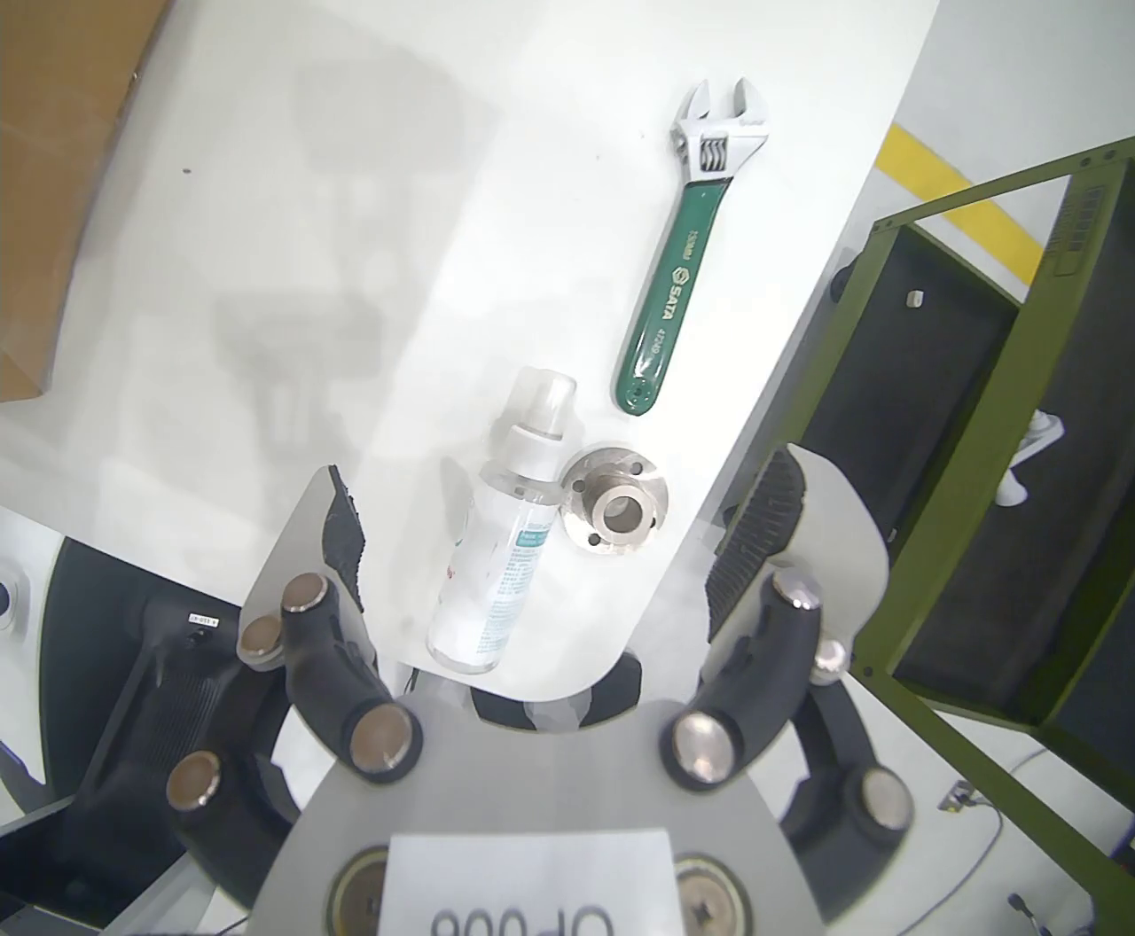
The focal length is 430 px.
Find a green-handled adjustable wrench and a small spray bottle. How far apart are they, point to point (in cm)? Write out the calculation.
Green-handled adjustable wrench: pixel (711, 147), depth: about 18.1 cm
Small spray bottle: pixel (514, 505), depth: about 17.8 cm
Gap in the image plane: about 18.0 cm
Depth gap = 18.1 - 17.8 = 0.3 cm
Total distance = sqrt(gap in the image plane^2 + depth gap^2) = sqrt(18.0^2 + 0.3^2) = 18.0 cm
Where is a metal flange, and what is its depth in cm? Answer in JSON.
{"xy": [616, 498], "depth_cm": 19.8}
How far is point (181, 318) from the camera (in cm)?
18.6
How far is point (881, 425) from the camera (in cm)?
76.8
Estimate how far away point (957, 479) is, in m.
0.453
